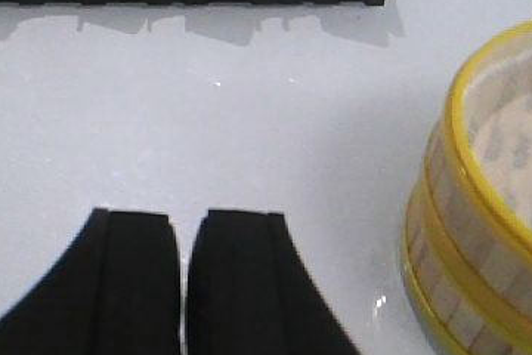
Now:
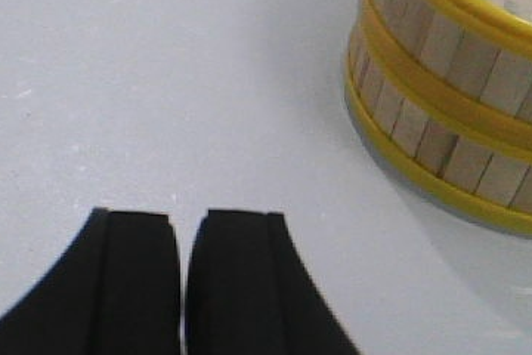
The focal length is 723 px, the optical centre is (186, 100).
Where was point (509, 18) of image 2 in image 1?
out of view
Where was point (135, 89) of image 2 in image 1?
hidden
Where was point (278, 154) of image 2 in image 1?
hidden
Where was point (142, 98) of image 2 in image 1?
hidden
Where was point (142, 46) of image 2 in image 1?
[204, 197]
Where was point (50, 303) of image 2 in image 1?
on the gripper
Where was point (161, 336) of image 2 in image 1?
on the gripper
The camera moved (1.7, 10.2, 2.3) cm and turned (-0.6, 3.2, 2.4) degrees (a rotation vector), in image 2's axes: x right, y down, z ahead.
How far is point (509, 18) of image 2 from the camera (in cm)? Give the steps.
Match in image 1: out of view, so can't triangulate
Estimated depth ~ 32.0 cm
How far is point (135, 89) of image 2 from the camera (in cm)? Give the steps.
Match in image 1: hidden, so can't triangulate
Estimated depth ~ 46.9 cm
